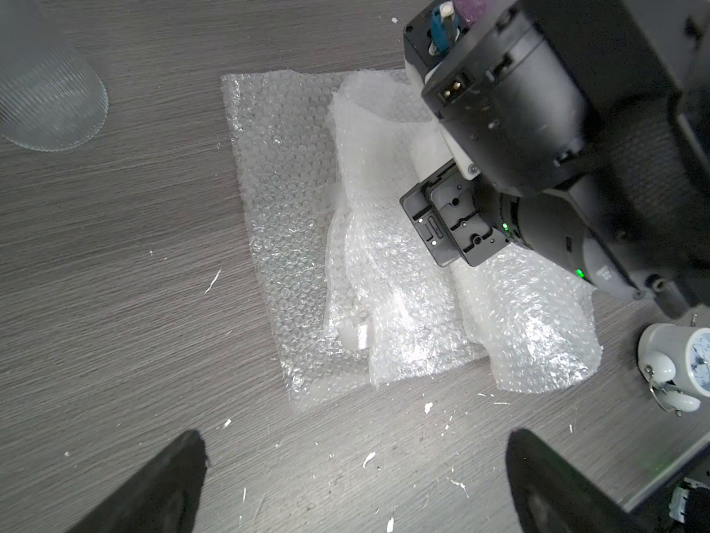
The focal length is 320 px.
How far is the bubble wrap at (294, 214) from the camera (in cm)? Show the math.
Real size: about 32.0 cm
Edges: (283, 71), (309, 405)
Apparent size = sqrt((309 - 283)^2 + (405 - 71)^2) = 335 px
Distance = focal length * real size / apparent size = 320 * 32.0 / 335 = 30.6 cm
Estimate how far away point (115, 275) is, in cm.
26.7
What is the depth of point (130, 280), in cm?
27.0
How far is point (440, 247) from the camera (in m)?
0.227
